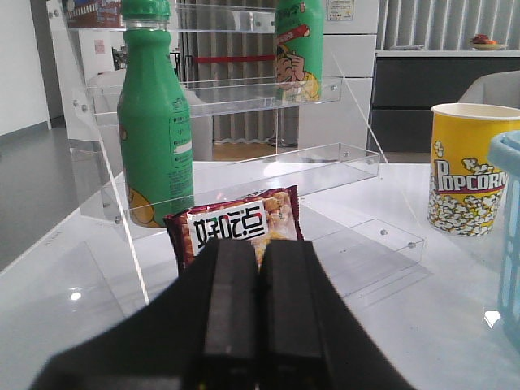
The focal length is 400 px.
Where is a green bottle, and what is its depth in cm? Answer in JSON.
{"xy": [152, 107], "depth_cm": 34.8}
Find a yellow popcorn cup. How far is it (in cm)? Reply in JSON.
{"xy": [466, 184], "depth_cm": 54.9}
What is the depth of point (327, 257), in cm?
52.5
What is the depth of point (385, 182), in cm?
80.3
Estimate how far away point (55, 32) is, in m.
0.452
